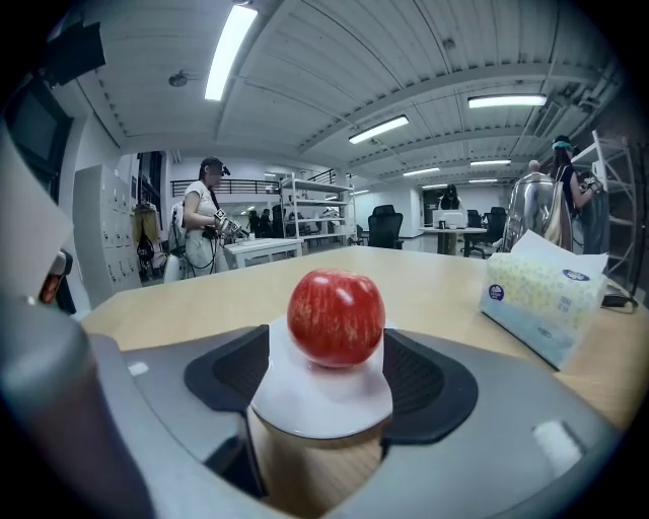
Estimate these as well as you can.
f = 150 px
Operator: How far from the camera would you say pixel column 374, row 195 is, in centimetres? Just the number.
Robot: 509.8
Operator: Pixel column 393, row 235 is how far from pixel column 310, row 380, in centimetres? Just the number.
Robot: 207.2
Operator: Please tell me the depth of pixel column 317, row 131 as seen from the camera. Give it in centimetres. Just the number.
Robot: 264.8
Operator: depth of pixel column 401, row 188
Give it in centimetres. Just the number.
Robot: 449.1
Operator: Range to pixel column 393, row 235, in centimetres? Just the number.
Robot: 192.1
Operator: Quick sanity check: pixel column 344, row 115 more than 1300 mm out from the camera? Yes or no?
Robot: Yes.
